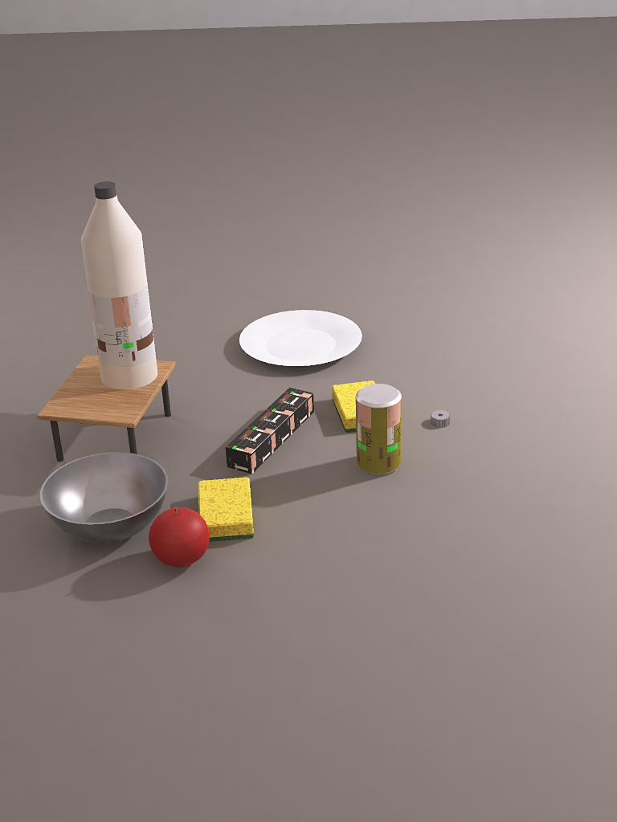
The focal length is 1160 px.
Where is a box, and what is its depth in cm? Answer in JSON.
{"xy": [269, 430], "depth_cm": 175.7}
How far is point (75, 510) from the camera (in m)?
1.635
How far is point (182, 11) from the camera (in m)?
4.240
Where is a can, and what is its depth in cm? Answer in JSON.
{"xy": [378, 429], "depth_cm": 166.4}
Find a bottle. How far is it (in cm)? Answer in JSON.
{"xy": [118, 294], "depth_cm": 169.1}
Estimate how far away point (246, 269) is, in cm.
237.1
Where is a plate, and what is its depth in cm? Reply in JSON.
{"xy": [300, 338], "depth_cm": 208.8}
